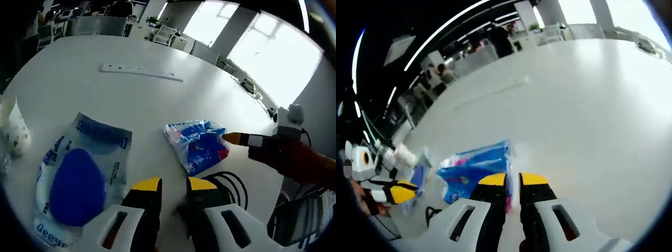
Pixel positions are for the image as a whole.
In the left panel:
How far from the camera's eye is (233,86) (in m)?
0.805

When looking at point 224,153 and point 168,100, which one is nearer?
point 224,153

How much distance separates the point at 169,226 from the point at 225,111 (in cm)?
40.8

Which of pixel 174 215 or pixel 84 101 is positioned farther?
pixel 84 101

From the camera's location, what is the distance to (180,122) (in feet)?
0.844

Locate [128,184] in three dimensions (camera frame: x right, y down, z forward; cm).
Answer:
(-5.2, 7.7, 13.6)

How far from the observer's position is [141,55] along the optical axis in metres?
0.446

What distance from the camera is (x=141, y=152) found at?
0.578 ft

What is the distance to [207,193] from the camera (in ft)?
0.214

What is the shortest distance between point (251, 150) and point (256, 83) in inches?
95.18

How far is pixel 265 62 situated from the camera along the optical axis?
1.488m

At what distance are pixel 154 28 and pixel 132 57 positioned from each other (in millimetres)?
3056

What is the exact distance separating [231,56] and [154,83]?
2.804 meters

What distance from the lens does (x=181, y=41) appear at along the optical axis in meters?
2.645

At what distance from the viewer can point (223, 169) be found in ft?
0.715

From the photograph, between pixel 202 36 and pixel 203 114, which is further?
pixel 202 36

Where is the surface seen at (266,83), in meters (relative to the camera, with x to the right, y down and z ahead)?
(1.929, -0.859, 1.600)

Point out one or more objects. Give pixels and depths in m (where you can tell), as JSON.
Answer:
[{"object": "black cable", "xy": [226, 181]}, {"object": "blue crinkled snack bag", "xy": [198, 146], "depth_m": 0.204}, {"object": "patterned paper cup", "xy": [14, 132]}, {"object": "long white power strip", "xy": [140, 72], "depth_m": 0.332}, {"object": "round table", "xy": [159, 100], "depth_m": 0.278}]
